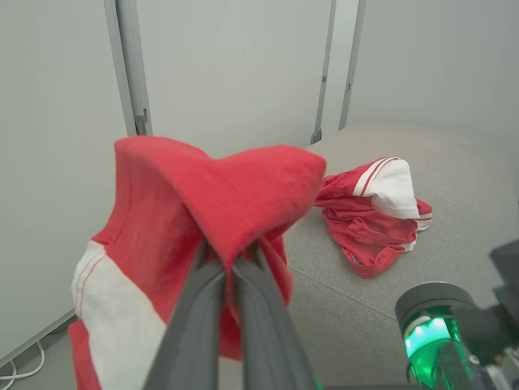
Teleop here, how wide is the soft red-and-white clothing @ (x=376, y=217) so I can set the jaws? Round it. 6 inches
